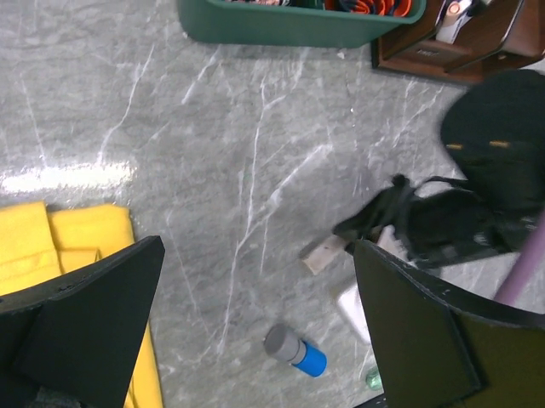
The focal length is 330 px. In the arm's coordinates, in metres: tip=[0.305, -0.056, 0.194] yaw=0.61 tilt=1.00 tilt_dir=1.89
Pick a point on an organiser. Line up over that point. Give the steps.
Organiser: at (218, 21)
Where the gripper would land: (188, 233)
Error right in the image ≈ 0.010 m
Error up in the image ≈ 0.177 m
Image right, in the arm's axes = (cos(yaw), sin(yaw)) = (cos(0.61), sin(0.61)) = (0.820, 0.573)
Image up, in the arm's axes = (-sin(yaw), cos(yaw)) = (-0.573, 0.820)
Move = error right · image right + error up · image up = 0.010 · (0.820, 0.573) + 0.177 · (-0.573, 0.820) = (-0.093, 0.151) m
Target = tip + move = (0.305, -0.056) + (-0.093, 0.151) = (0.212, 0.095) m
Distance to move = √((-0.093)² + 0.151²) = 0.177 m
Lined up before moving (within 0.02 m)? 0.177 ≥ 0.02, so no
